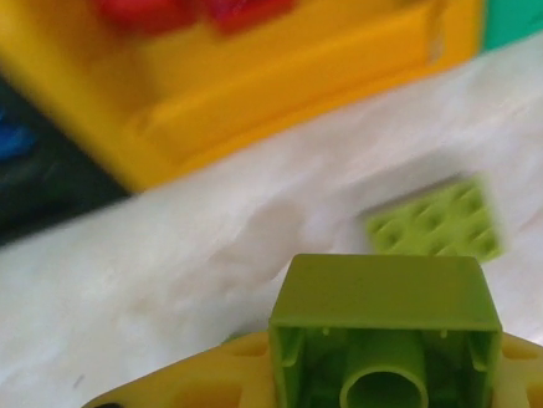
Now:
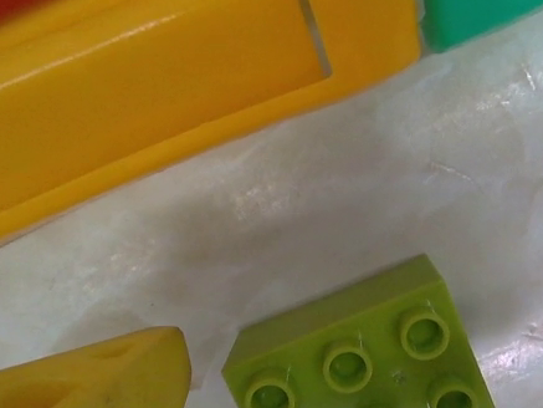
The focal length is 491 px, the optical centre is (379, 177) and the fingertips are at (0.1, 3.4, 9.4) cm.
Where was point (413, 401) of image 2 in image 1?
[461, 244]
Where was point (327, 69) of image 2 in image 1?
[437, 55]
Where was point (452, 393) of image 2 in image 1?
[482, 242]
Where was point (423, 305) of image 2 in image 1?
[469, 190]
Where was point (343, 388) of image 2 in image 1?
[427, 231]
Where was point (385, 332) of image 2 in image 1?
[449, 204]
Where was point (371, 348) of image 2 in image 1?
[441, 213]
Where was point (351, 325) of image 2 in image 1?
[430, 199]
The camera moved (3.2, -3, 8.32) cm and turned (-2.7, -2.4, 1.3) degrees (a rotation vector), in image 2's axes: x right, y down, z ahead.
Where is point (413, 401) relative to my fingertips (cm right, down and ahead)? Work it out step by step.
In image 1: (461, 244)
Lens distortion: small
With the camera's turn undone = (461, 244) rotated by (2.7, 2.4, -1.3) degrees = (483, 219)
Shift in y = 219 - 401 = -182 px
Pixels from centre = 219 - 177 = 42 px
Depth = (focal length * move down - pixels from centre * move ahead) / shift = (491 * (-3) - 42 * 8.32) / (-182) = (-1473 - 349.44) / (-182) = -1822.44 / (-182) = 10.0 cm
Right of the camera = (x - centre x) * depth / focal length = (413 - 379) * 10.0 / 491 = 0.7 cm
Down from the camera = (y - centre y) * depth / focal length = (401 - 177) * 10.0 / 491 = 4.6 cm
From the fingertips = (right, down, depth) - fingertips = (0.7, 4.6, 10.0) - (0.1, 3.4, 9.4) = (0.6, 1.2, 0.6) cm
Would closing now pinch that exact spot? maybe
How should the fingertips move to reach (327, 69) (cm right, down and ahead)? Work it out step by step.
In image 1: (437, 55)
Lens distortion: small
With the camera's turn undone = (437, 55) rotated by (2.7, 2.4, -1.3) degrees = (456, 28)
Shift in x = 456 - 327 = 129 px
Pixels from centre = 456 - 379 = 77 px
Depth = (focal length * move right - pixels from centre * move ahead) / shift = (491 * 3.2 - 77 * 8.32) / 129 = (1571.2 - 640.64) / 129 = 930.56 / 129 = 7.2 cm
Right of the camera = (x - centre x) * depth / focal length = (327 - 379) * 7.2 / 491 = -0.8 cm
Down from the camera = (y - centre y) * depth / focal length = (69 - 177) * 7.2 / 491 = -1.6 cm
From the fingertips = (right, down, depth) - fingertips = (-0.8, -1.6, 7.2) - (0.1, 3.4, 9.4) = (-0.9, -5.0, -2.2) cm
Would closing now pinch that exact spot? no
